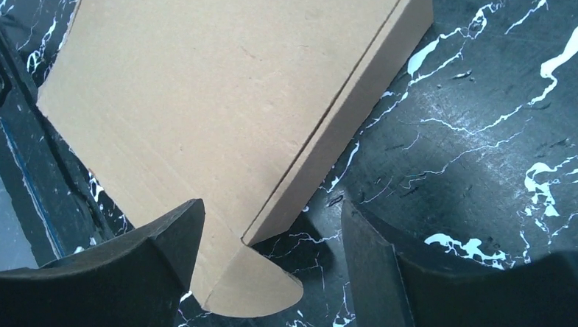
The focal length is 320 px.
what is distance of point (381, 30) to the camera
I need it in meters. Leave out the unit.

0.163

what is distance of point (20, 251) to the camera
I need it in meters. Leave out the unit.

0.444

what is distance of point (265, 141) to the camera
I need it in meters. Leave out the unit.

0.195

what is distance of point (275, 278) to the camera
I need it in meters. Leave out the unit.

0.204

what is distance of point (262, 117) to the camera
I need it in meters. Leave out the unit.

0.196

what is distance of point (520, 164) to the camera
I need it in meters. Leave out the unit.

0.188

